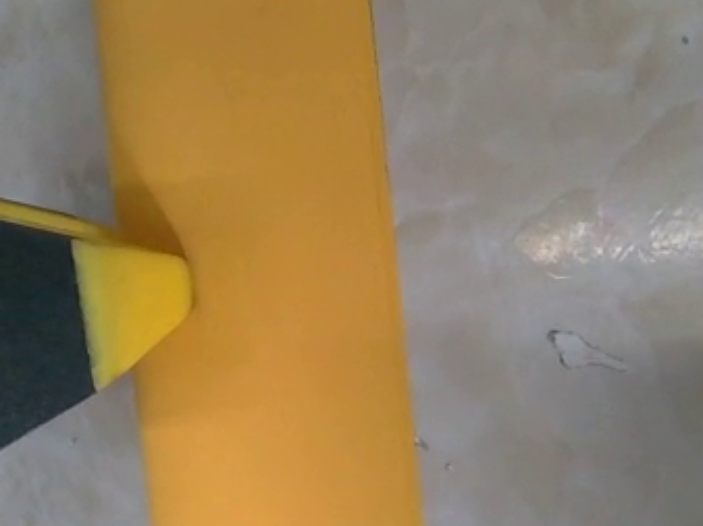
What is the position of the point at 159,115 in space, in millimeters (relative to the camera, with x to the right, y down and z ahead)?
(-55, -43, 241)

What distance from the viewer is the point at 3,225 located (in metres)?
0.18

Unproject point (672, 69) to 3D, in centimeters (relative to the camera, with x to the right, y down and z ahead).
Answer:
(5.5, -3.3, 13.6)

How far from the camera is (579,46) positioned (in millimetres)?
148

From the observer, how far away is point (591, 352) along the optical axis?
0.15 m

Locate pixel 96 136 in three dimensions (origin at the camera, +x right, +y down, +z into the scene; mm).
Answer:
(-86, -43, 283)

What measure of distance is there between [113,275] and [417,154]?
7.7 centimetres

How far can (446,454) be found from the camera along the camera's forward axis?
0.594ft

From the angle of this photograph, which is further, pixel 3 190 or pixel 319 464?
pixel 3 190

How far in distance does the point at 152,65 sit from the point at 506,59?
0.400 ft

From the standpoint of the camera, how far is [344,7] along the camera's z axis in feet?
0.62

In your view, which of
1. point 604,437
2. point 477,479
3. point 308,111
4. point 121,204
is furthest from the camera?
point 121,204

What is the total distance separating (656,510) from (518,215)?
0.06 m

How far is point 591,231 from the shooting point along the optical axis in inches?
5.90

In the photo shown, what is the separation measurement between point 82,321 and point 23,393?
0.02 m

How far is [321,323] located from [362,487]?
41 mm

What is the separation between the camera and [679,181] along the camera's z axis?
13.7 centimetres

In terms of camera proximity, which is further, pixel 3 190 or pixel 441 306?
pixel 3 190

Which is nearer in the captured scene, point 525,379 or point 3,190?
point 525,379

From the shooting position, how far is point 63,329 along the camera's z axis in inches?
7.31

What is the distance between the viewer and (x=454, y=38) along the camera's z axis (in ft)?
0.55

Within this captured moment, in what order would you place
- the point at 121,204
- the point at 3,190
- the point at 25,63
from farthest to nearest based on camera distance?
the point at 3,190 > the point at 25,63 > the point at 121,204

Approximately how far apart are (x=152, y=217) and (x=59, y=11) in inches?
3.93
